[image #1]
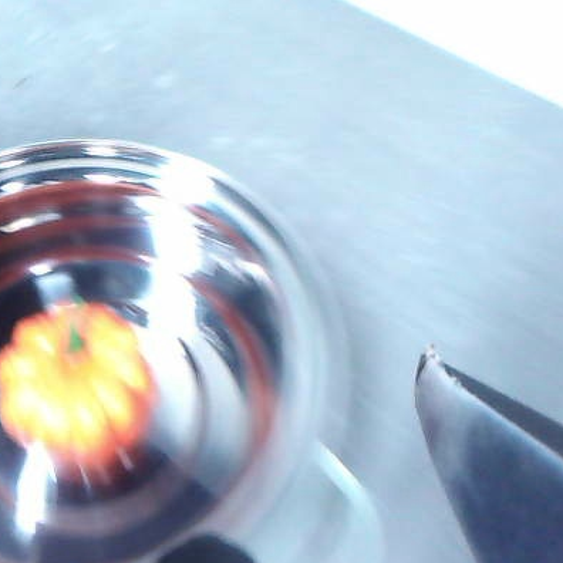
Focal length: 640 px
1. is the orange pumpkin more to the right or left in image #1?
left
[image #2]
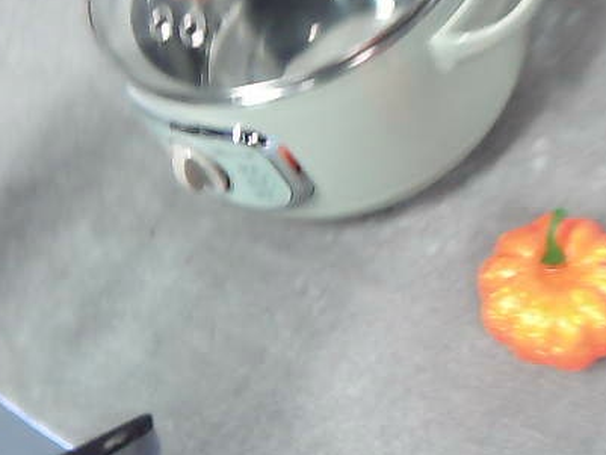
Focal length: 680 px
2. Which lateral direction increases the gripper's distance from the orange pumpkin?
left
